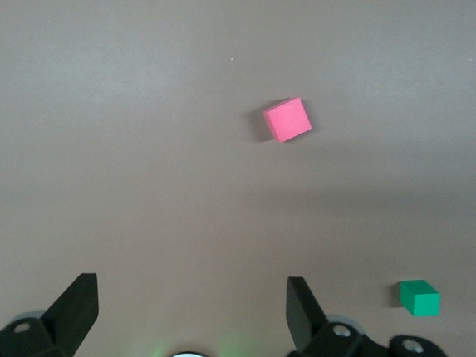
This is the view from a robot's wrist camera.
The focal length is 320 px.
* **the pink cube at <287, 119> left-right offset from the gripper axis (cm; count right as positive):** 14
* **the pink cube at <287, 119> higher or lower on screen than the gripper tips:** higher
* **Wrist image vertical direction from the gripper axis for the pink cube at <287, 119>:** up
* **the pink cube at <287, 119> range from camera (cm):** 56
